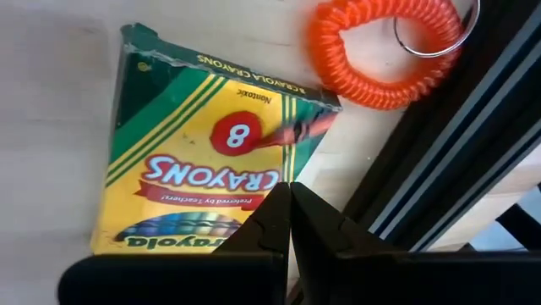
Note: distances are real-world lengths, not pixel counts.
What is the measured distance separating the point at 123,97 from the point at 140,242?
0.208 ft

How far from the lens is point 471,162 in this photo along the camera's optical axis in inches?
5.87

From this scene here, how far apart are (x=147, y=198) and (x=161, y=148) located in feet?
0.074

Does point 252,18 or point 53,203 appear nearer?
point 252,18

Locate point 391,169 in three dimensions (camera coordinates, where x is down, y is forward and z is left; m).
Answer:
(0.008, 0.133, -0.059)

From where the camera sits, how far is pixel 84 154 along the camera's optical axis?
9.5 centimetres

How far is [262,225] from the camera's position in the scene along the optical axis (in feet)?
0.231

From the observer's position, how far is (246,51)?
0.287 ft

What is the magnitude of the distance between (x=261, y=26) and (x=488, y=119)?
0.118 m

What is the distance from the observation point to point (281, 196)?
9.1cm

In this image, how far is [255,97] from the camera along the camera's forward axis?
0.279 feet

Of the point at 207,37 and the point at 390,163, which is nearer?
the point at 207,37

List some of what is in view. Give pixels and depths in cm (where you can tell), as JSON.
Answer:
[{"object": "red-orange coil ring", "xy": [380, 56]}, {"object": "crayon box", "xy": [203, 152], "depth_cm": 9.2}, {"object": "dark frame rail", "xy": [456, 127], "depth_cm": 11.1}]

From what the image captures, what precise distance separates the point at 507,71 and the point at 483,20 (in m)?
0.021

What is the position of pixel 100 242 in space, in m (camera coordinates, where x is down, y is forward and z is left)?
(0.035, 0.107, 0.066)

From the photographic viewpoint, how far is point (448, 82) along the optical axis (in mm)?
106

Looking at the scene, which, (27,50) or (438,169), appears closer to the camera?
(27,50)

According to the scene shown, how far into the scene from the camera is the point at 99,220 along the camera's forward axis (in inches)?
3.98
